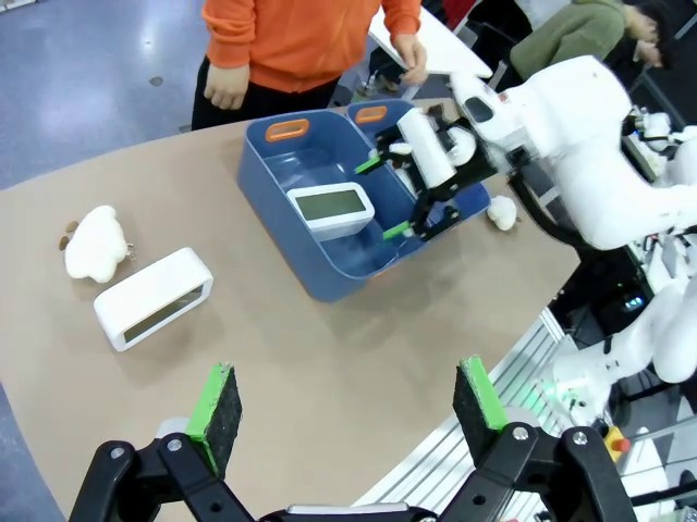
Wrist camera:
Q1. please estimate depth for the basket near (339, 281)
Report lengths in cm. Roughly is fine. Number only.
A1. 49

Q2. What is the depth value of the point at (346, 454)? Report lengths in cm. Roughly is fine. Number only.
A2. 47

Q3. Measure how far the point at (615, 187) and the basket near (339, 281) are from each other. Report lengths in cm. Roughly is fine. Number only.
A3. 34

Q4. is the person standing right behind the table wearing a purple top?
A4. no, their top is orange

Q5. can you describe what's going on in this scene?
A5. a robot gripper with green-tipped fingers looks over a tan tabletop holding a blue bin, white rounded devices with display screens and a couple of small white plush-like items. another white robot arm reaches over the bin from the right. a person in an orange top stands behind the table, and someone in green is in the background.

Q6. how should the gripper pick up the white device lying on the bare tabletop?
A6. grip across its narrow sides, avoiding the screen

